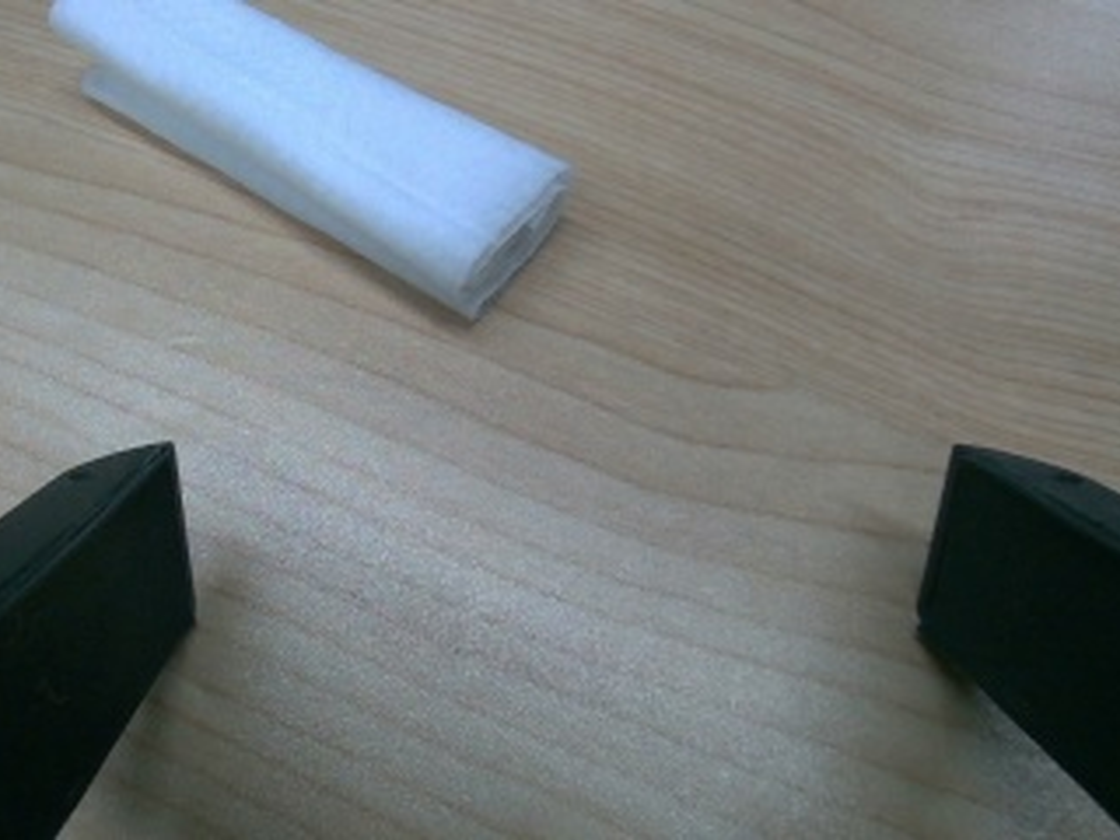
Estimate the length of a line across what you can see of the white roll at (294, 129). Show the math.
Actual size ≈ 2.5 cm
Edges: (260, 190), (338, 53)
Size in pixels = √((338 − 260)² + (190 − 53)²) = 158 px
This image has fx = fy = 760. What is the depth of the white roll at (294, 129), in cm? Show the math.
Depth = focal length × actual size / size in pixels = 760 × 2.5 / 158 = 12.0 cm
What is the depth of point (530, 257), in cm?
11.9
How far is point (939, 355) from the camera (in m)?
0.11
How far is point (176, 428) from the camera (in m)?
0.11
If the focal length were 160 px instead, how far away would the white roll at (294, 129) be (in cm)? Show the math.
Depth = focal length × actual size / size in pixels = 160 × 2.5 / 158 = 2.5 cm
